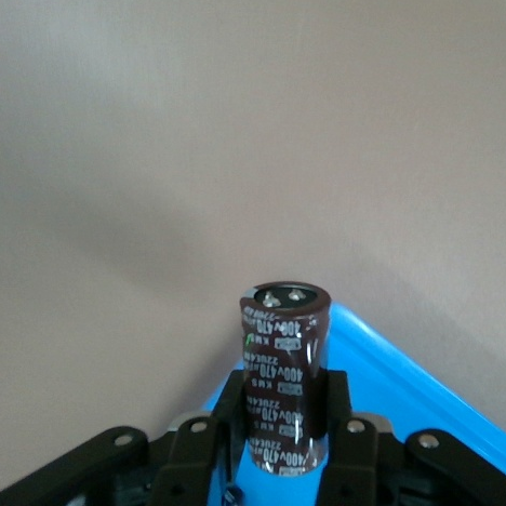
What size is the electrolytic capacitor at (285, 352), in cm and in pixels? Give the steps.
Physical span ≈ 6.5 cm
Edge pixels: (285, 282), (285, 475)
Apparent span = 475 − 282 = 193 px
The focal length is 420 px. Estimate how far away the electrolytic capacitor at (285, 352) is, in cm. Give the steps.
Distance = focal length × physical span ÷ apparent span = 420 × 6.5 ÷ 193 = 14.1 cm
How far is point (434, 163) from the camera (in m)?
0.30
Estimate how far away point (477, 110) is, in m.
0.30
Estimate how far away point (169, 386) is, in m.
0.29
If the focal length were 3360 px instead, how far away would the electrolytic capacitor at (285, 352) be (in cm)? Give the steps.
Distance = focal length × physical span ÷ apparent span = 3360 × 6.5 ÷ 193 = 113.2 cm
